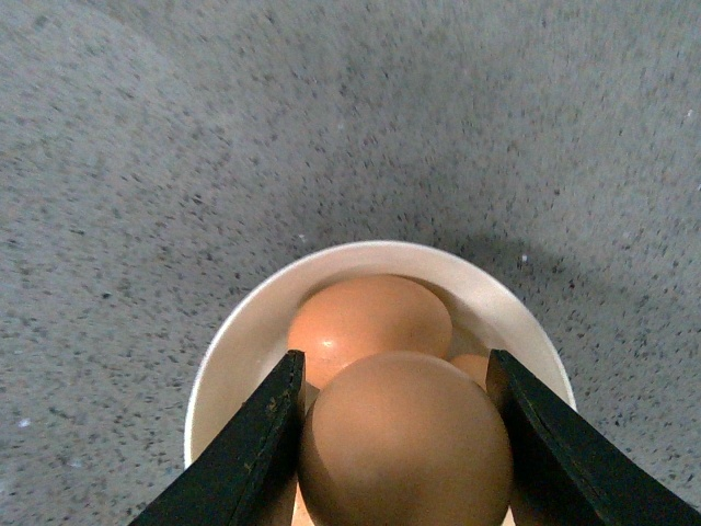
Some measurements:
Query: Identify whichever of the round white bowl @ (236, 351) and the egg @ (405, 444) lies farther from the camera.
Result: The round white bowl.
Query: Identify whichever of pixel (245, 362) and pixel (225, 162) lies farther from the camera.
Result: Pixel (225, 162).
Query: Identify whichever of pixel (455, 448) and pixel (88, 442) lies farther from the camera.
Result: Pixel (88, 442).
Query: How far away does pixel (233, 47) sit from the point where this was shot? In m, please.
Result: 0.206 m.
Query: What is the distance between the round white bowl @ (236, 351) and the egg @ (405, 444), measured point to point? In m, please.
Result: 0.085 m.
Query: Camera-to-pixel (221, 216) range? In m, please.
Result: 0.189 m.
